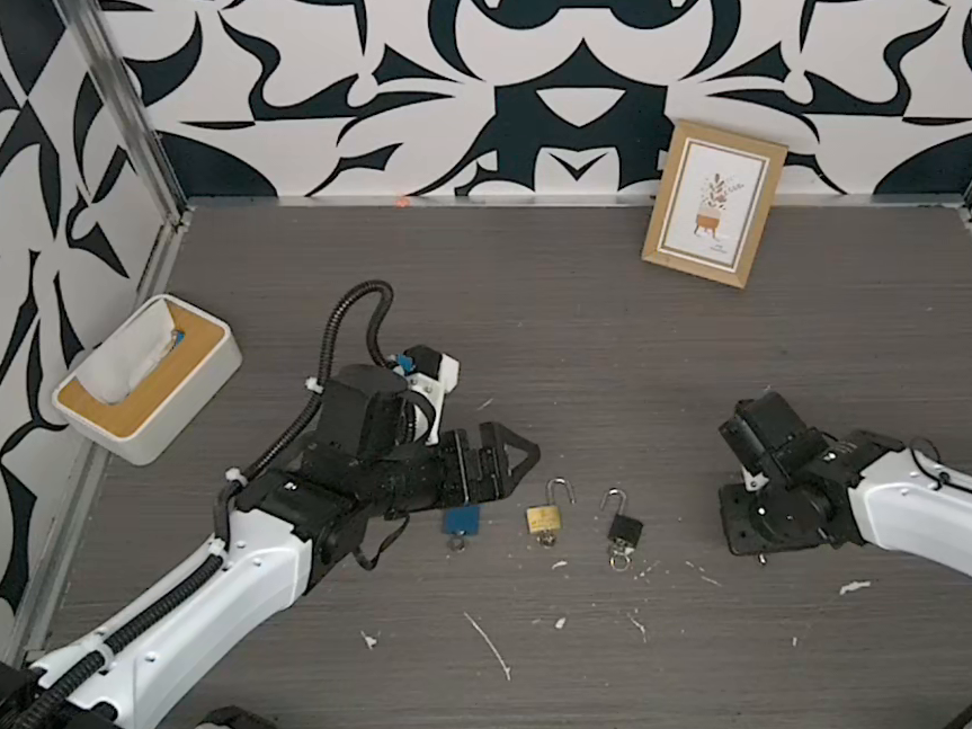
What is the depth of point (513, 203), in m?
1.267
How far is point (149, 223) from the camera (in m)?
1.258
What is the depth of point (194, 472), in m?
0.997
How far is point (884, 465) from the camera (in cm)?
63.3
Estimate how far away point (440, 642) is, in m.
0.852
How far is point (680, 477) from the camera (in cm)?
96.1
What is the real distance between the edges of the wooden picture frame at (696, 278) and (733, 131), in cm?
20.0
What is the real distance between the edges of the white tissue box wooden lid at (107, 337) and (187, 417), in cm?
13.8
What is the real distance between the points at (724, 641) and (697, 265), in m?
0.491
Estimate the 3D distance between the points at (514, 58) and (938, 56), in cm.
55.1
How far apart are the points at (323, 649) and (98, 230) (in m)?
0.612
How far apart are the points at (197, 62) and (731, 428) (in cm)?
81.9
